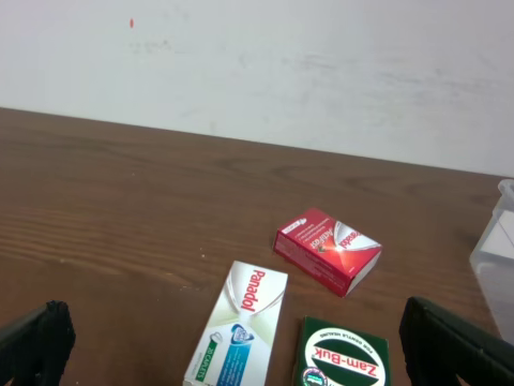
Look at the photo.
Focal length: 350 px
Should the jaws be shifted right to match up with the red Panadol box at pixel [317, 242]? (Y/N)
Y
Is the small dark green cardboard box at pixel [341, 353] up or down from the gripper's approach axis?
down
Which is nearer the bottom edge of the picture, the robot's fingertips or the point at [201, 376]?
the point at [201, 376]
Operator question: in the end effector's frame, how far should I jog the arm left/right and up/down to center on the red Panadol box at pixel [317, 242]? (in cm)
right 8.8, down 12.3
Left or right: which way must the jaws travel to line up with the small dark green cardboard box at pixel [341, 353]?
right
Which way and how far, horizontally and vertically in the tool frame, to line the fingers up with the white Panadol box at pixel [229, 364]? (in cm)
right 0.1, down 13.1
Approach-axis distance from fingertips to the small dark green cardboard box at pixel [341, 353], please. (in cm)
10.3
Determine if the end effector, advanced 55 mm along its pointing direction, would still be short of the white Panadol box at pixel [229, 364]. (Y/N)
Y
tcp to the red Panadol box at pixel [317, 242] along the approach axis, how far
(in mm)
218
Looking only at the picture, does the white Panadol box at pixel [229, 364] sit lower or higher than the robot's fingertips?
lower
